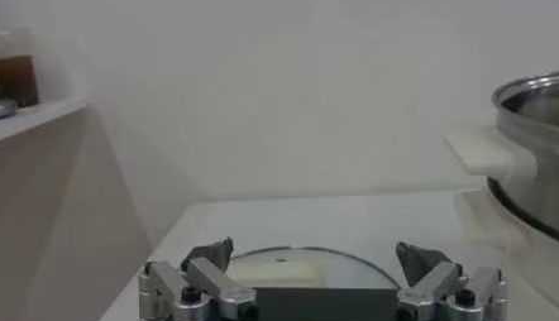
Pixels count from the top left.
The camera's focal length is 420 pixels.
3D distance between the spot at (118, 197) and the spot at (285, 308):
707 millimetres
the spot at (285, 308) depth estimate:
155 millimetres
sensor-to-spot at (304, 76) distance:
663 millimetres
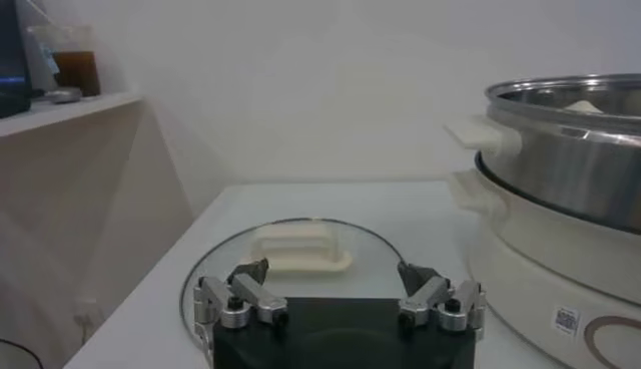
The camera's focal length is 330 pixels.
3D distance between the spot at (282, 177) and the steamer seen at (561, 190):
548 millimetres
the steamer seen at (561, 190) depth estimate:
240 millimetres
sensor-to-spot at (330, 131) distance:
675 millimetres
